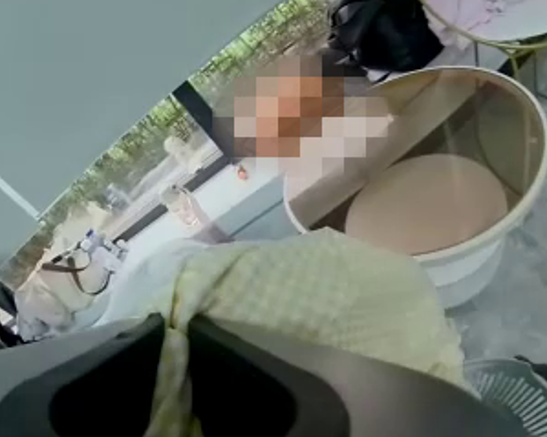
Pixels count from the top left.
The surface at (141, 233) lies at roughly 1.189 m from the camera.
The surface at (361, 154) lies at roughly 0.927 m from the camera.
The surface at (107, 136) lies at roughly 0.845 m from the camera.
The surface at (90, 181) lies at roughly 1.279 m from the camera.
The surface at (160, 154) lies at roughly 1.350 m from the camera.
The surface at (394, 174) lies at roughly 0.934 m from the camera.
